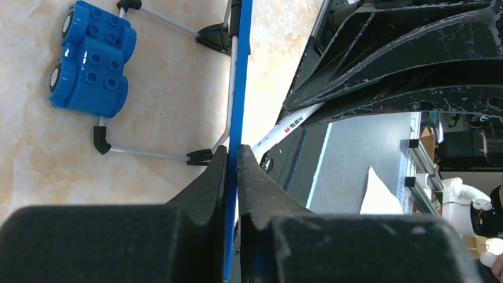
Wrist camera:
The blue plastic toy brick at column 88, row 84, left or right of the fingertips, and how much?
Left by 11.2 cm
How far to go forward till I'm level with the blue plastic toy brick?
Approx. 8.7 cm
